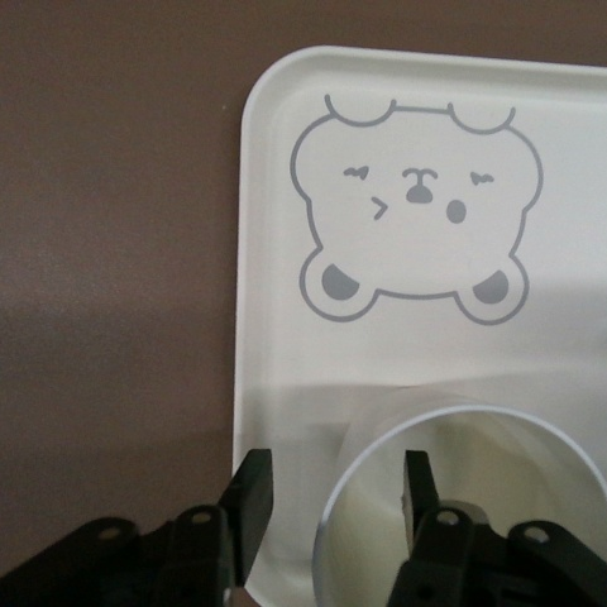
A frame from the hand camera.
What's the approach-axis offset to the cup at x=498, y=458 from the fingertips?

About 1.2 inches, forward only.

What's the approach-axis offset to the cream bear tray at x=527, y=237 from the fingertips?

About 1.9 inches, forward only.

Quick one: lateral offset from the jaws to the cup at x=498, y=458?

Probably 2.5 inches to the right.

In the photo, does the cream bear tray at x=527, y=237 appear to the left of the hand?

no

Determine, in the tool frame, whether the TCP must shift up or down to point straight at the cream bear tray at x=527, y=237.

Go up.

